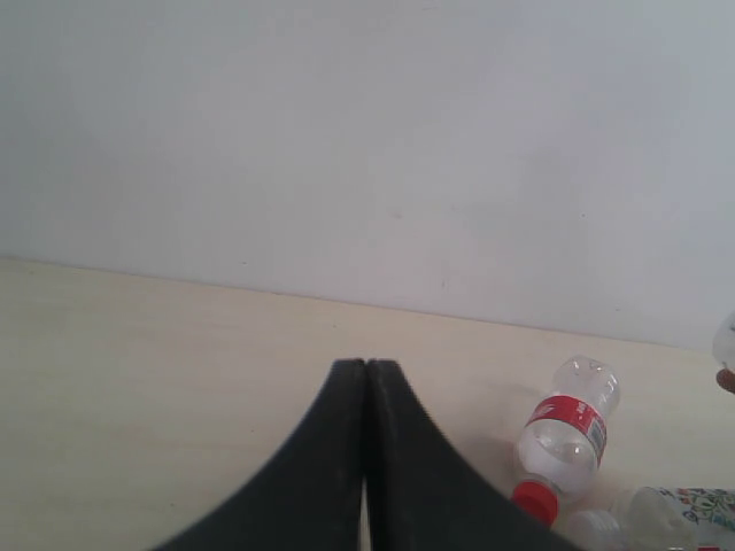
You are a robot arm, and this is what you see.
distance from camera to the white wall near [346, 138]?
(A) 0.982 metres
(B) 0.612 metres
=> (B) 0.612 metres
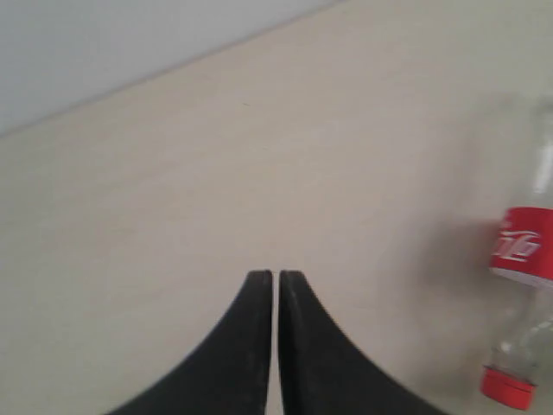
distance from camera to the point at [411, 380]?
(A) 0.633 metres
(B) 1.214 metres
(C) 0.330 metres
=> (C) 0.330 metres
